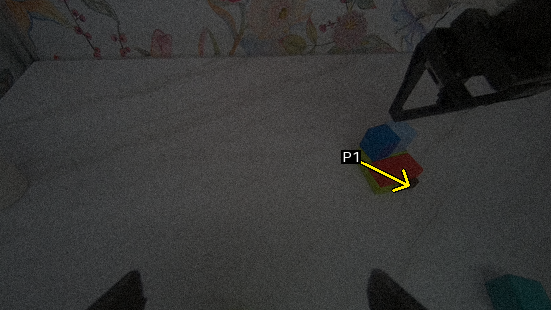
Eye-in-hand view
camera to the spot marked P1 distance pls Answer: 30.5 centimeters
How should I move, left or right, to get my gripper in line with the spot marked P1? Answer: right
